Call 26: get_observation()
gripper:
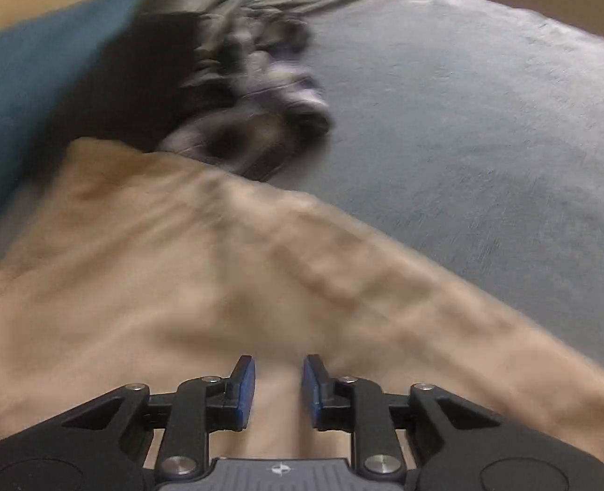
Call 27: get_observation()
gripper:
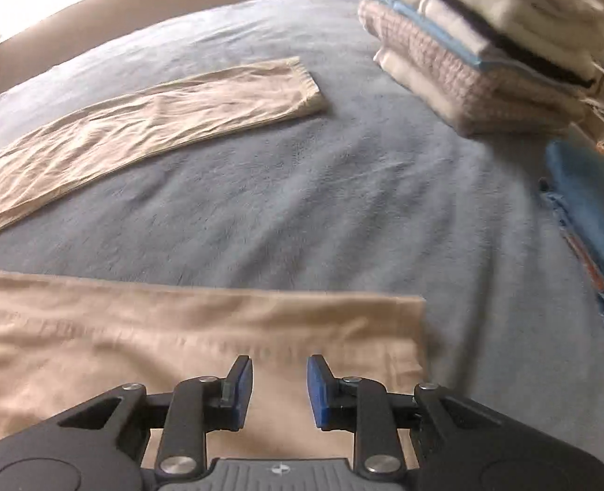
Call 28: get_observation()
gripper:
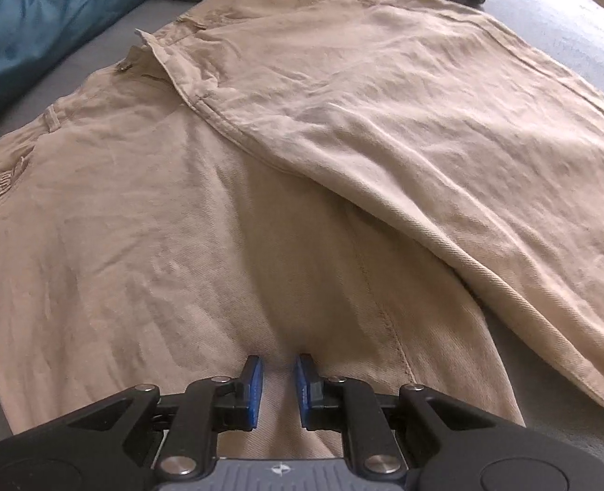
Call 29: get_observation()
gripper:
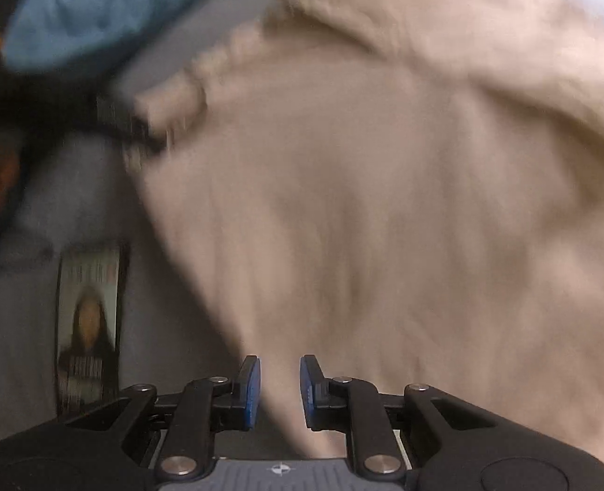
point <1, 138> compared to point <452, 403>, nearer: Point <452, 403>.
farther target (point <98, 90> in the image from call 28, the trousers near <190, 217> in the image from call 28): Point <98, 90> in the image from call 28.
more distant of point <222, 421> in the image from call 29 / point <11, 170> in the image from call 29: Point <11, 170> in the image from call 29.
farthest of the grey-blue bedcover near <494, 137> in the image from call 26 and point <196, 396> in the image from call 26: The grey-blue bedcover near <494, 137> in the image from call 26.
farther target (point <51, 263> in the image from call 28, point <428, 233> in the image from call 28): Point <51, 263> in the image from call 28.
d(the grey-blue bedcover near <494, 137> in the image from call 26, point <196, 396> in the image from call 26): 26 centimeters.
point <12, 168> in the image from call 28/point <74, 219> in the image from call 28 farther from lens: Point <12, 168> in the image from call 28.
